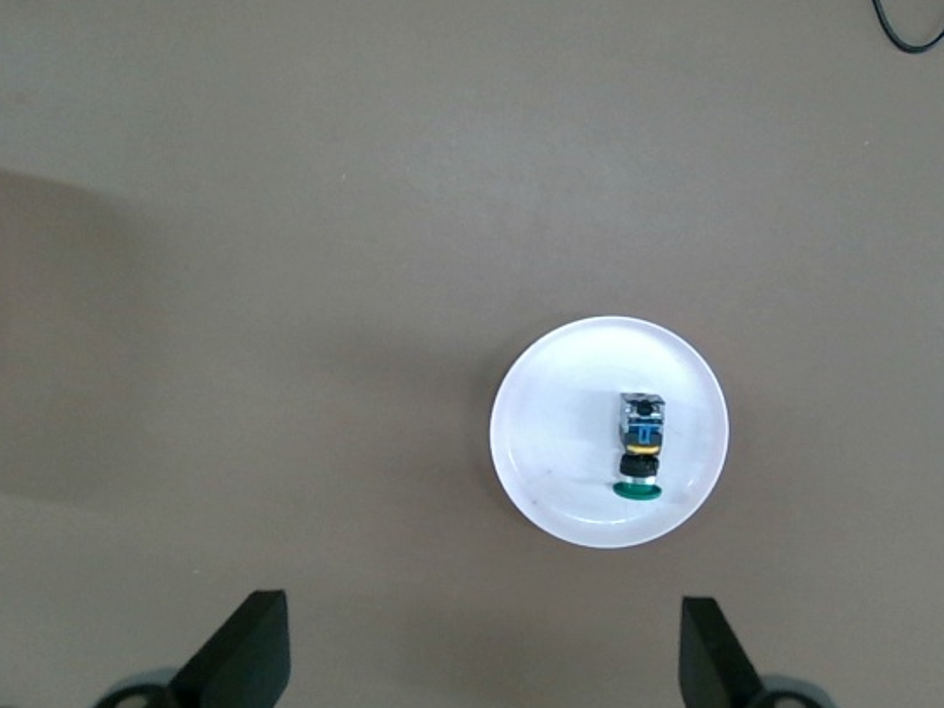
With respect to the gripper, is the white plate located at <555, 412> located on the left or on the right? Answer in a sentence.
For alignment with the white plate located at <555, 412>, the direction of travel is right.
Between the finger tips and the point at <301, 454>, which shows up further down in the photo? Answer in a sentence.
In the photo, the finger tips appear further down.
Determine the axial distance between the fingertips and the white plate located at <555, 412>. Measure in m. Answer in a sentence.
The axial distance from the jaws to the white plate located at <555, 412> is 0.372 m.
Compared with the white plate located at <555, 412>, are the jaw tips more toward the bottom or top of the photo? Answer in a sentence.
The jaw tips are nearer the bottom of the photo than the white plate located at <555, 412>.
